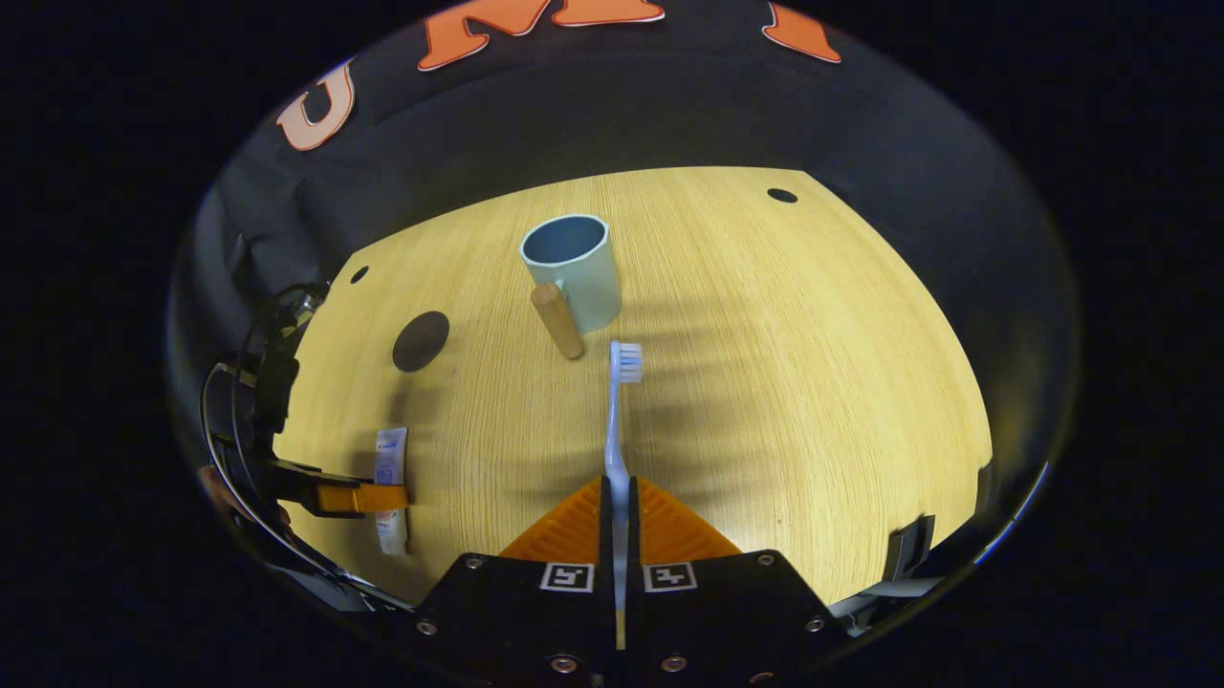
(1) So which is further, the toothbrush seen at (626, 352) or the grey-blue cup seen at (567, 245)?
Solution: It's the grey-blue cup.
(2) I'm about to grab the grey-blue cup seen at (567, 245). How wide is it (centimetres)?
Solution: 7 cm, roughly.
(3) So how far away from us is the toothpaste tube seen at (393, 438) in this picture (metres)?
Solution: Maybe 0.25 m.
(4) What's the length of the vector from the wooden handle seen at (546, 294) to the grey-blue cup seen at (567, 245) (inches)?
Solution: Roughly 4 in.
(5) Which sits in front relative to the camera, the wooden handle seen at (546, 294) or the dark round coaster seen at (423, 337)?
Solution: Pretty sure it's the wooden handle.
